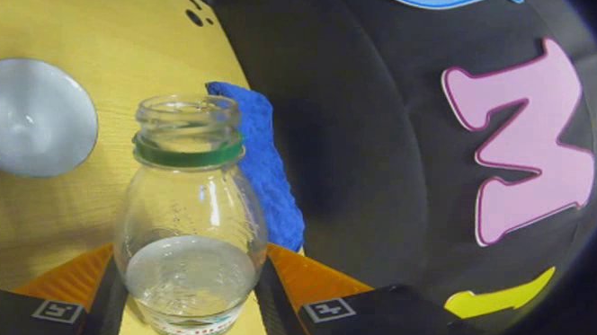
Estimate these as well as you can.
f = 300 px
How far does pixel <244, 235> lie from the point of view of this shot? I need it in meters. 0.103 meters
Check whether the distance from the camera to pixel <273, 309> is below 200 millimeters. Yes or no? yes
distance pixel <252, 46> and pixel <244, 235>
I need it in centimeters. 52.7 centimeters
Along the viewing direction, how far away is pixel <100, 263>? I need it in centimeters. 9.5 centimeters
